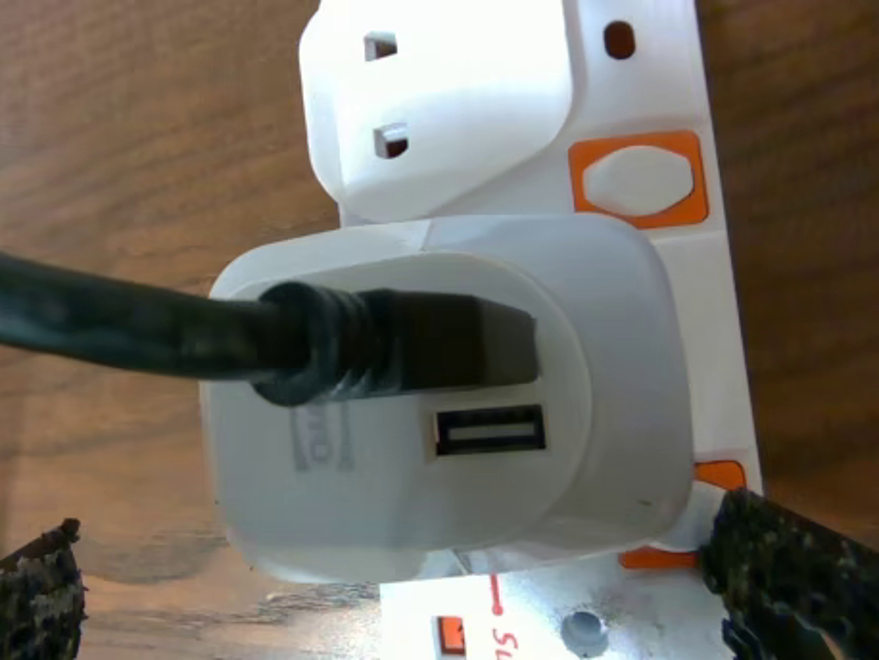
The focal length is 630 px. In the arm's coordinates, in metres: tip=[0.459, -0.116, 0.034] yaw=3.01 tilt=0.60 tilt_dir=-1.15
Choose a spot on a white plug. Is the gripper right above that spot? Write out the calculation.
White plug: at (484, 480)
Spot straight below the gripper: (373, 570)
Error right in the picture: about 0.020 m
Error up in the picture: about 0.017 m
Picture right, in the arm's axes = (cos(yaw), sin(yaw)) = (cos(3.01), sin(3.01)) = (-0.991, 0.131)
Picture up, in the arm's axes = (-sin(yaw), cos(yaw)) = (-0.131, -0.991)
Move = error right * picture right + error up * picture up = 0.020 * (-0.991, 0.131) + 0.017 * (-0.131, -0.991) = (-0.022, -0.014) m
New position = tip + move = (0.459, -0.116) + (-0.022, -0.014) = (0.437, -0.130) m
Distance to move = sqrt((-0.022)^2 + (-0.014)^2) = 0.026 m
Lined up (within 0.02 m)? 0.026 >= 0.02, so no
